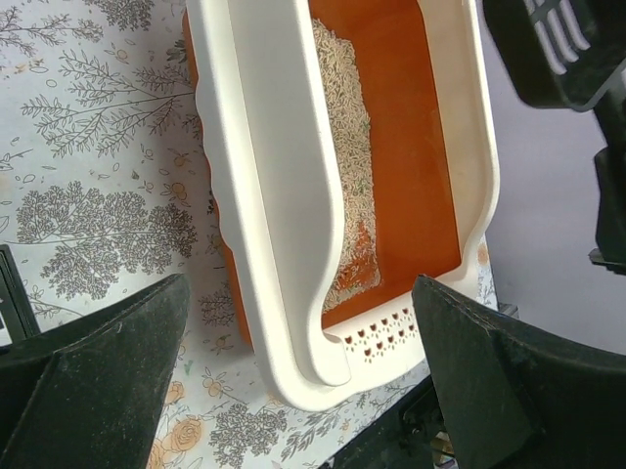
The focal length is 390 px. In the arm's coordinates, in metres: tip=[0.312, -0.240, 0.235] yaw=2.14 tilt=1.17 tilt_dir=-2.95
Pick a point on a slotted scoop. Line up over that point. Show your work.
Slotted scoop: at (561, 48)
Where the gripper would land: (130, 289)
Error right in the picture: about 0.151 m
Error up in the picture: about 0.141 m
Picture right, in the arm's axes = (cos(yaw), sin(yaw)) = (cos(2.14), sin(2.14)) = (-0.539, 0.842)
Picture up, in the arm's axes = (-sin(yaw), cos(yaw)) = (-0.842, -0.539)
Move = error right * picture right + error up * picture up = 0.151 * (-0.539, 0.842) + 0.141 * (-0.842, -0.539) = (-0.200, 0.051) m
Target = tip + move = (0.312, -0.240) + (-0.200, 0.051) = (0.112, -0.189) m
Length of the move = sqrt((-0.200)^2 + 0.051^2) = 0.206 m
Lined up already (within 0.02 m)? 0.206 >= 0.02, so no
